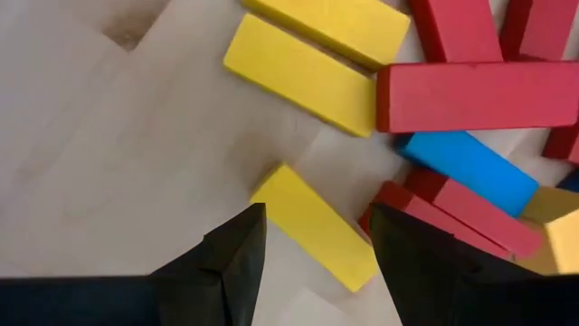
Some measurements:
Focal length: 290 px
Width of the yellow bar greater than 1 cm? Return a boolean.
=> True
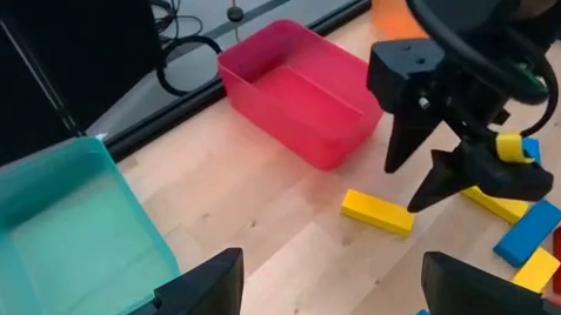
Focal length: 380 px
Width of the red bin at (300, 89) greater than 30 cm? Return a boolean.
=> False
